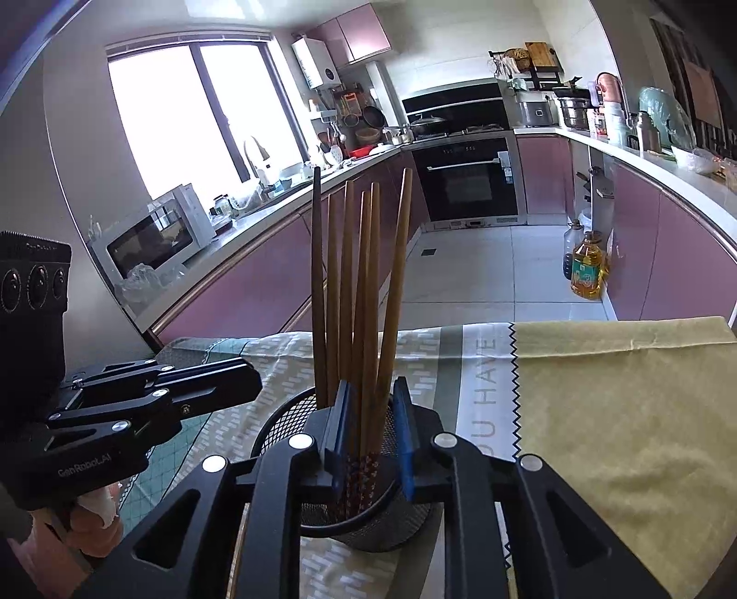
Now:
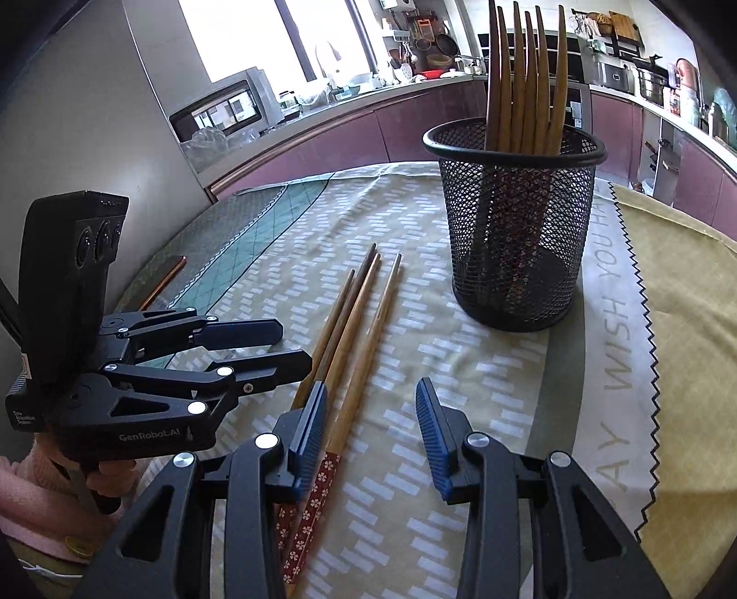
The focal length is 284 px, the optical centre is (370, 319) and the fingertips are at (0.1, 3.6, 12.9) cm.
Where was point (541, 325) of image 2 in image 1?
[393, 545]
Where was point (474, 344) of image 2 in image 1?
[339, 562]
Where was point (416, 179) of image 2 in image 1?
[310, 361]
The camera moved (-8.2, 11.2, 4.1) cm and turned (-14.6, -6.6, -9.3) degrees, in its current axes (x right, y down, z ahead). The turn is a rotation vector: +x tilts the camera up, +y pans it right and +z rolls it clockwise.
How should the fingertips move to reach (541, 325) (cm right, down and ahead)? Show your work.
Same point in image 1: (393, 545)
Lens distortion: too large to triangulate
Depth ~ 13.6 cm
Right of the camera ~ 9.4 cm
Down from the camera ~ 0.4 cm
Offset = (right, down, depth) - fingertips = (9.4, 0.4, 13.6) - (0.1, 3.6, 12.9) = (9.3, -3.2, 0.7) cm
Between the fingers? no
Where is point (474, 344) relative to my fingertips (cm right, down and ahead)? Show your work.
Same point in image 1: (339, 562)
Lens distortion: too large to triangulate
Depth ~ 14.4 cm
Right of the camera ~ 5.5 cm
Down from the camera ~ 1.4 cm
Offset = (right, down, depth) - fingertips = (5.5, 1.4, 14.4) - (0.1, 3.6, 12.9) = (5.4, -2.2, 1.5) cm
Between the fingers? no
